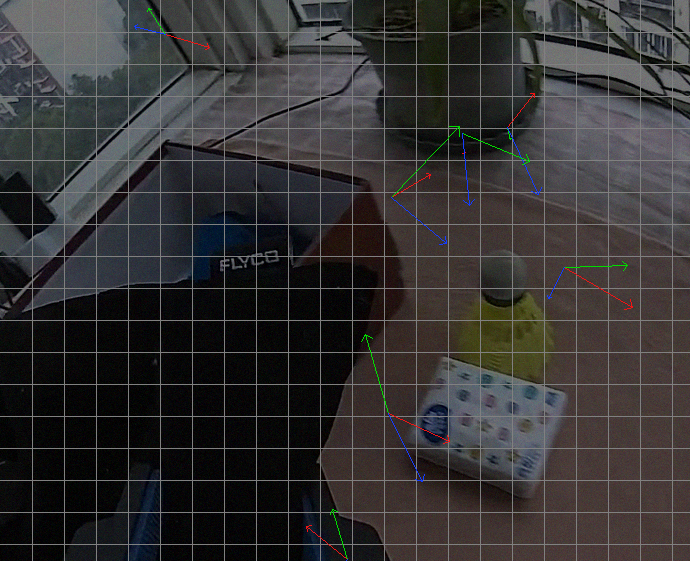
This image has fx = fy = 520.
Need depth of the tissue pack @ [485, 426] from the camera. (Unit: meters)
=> 0.251 metres
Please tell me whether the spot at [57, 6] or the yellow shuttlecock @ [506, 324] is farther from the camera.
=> The spot at [57, 6]
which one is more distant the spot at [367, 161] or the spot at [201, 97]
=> The spot at [201, 97]
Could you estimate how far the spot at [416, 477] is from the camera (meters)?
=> 0.273 metres
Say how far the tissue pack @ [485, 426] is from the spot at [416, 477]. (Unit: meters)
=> 0.051 metres
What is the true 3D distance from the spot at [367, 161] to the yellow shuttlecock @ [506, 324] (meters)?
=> 0.230 metres
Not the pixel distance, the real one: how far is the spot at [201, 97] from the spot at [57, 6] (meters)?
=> 0.217 metres
